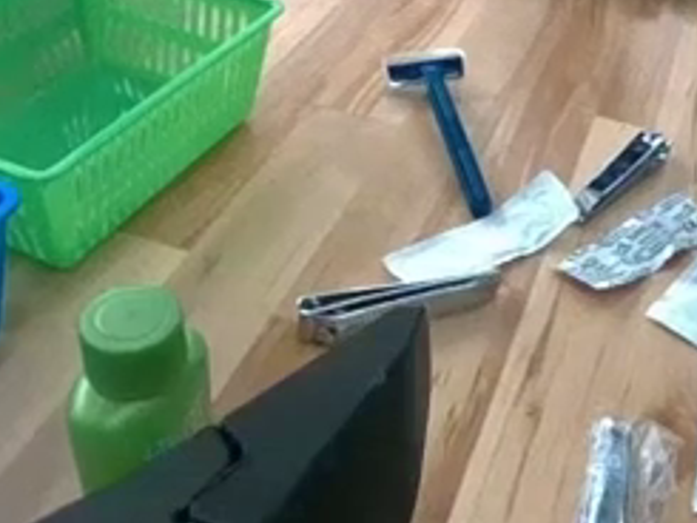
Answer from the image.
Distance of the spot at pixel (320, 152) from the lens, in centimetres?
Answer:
43.9 cm or so.
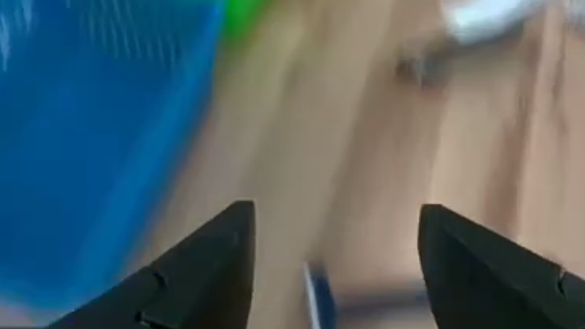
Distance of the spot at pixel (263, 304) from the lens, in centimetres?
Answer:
22.8 cm or so.
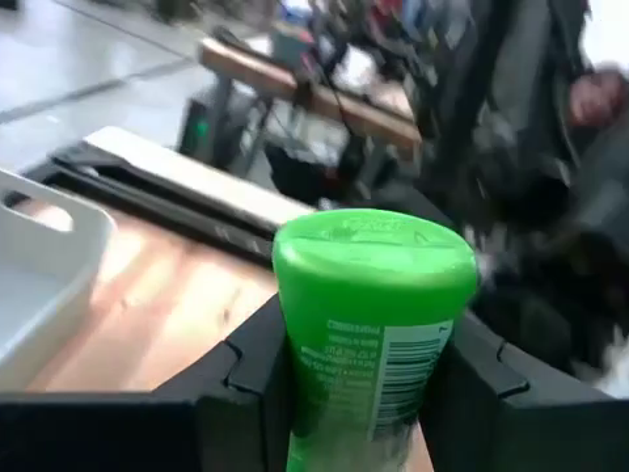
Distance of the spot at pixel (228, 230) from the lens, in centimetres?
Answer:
48.2 cm or so.
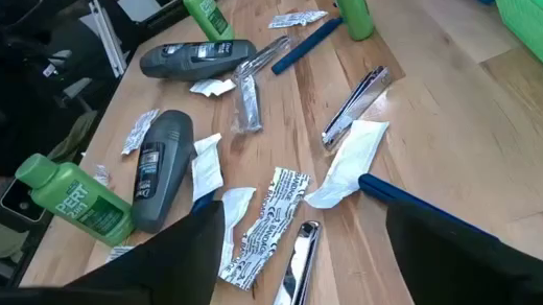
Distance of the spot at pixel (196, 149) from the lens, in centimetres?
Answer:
31.7 cm or so.
